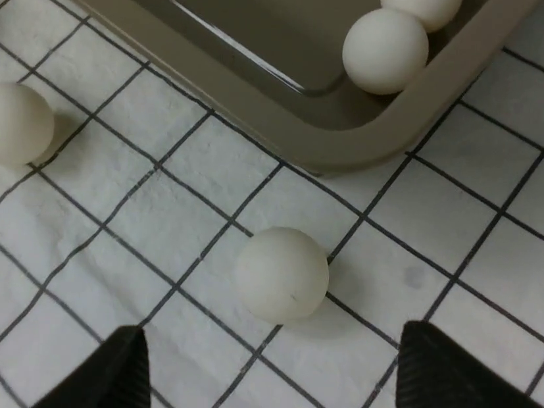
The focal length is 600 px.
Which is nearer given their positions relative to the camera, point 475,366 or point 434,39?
point 475,366

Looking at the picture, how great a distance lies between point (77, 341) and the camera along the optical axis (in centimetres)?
26.2

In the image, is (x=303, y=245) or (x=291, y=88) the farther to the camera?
(x=291, y=88)

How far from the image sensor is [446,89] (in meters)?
0.20

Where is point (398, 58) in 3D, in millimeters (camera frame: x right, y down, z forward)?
(57, -66, 274)

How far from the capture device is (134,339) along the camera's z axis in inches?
4.14

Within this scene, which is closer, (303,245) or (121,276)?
(303,245)

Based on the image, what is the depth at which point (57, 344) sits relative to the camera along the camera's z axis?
261 mm

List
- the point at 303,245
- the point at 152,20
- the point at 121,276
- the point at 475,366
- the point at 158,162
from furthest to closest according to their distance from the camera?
the point at 158,162 > the point at 121,276 > the point at 303,245 > the point at 152,20 > the point at 475,366

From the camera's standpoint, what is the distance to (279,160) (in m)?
0.30

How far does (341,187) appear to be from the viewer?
11.32 inches

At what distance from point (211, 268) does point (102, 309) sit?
0.172ft

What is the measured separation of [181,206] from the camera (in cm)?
28.7

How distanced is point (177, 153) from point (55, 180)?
0.06 meters

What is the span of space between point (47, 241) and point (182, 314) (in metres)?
0.08

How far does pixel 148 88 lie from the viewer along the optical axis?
12.43 inches

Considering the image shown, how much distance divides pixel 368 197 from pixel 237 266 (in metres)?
0.08

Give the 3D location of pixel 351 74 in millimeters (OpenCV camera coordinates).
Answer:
(38, -62, 290)

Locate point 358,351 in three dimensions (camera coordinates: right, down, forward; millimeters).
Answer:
(37, 63, 256)

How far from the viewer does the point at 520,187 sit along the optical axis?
0.28 meters

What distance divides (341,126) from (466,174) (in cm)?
6.4

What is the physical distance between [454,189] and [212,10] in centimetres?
16.2

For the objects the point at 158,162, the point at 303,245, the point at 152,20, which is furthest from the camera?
the point at 158,162
